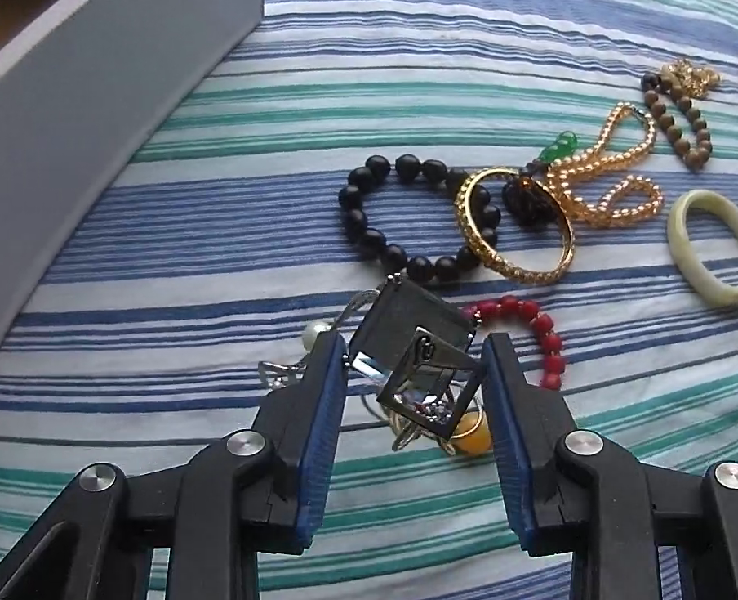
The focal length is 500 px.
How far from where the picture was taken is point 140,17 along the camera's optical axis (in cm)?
18.7

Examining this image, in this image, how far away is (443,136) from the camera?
268 mm

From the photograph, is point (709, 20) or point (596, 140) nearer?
point (596, 140)

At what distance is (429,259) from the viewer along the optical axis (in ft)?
0.78

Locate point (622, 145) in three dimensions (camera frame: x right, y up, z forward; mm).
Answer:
(164, 96, 285)

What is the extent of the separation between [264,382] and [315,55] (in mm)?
200

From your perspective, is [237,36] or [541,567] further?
[237,36]

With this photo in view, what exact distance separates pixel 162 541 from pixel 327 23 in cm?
31.6

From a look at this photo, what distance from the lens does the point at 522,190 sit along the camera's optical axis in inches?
9.74

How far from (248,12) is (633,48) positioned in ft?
0.99

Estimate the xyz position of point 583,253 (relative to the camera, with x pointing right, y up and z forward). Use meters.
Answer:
(0.113, 0.022, 0.249)

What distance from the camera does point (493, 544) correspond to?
0.619 ft

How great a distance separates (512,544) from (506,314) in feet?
0.35

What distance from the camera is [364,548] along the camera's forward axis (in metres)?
0.18

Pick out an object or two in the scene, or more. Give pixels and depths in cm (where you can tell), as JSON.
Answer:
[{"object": "open grey box", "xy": [32, 136], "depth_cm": 16.3}, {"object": "gold bead necklace", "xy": [611, 177]}, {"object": "pale green bangle", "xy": [717, 251]}, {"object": "silver square pendant", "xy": [420, 365], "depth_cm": 11.7}, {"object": "black bead bracelet", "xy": [387, 214]}, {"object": "brown bead bracelet", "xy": [681, 128]}]

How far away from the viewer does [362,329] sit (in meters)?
0.12

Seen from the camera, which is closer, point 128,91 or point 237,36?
point 128,91

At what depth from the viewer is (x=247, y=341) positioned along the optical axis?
0.696ft
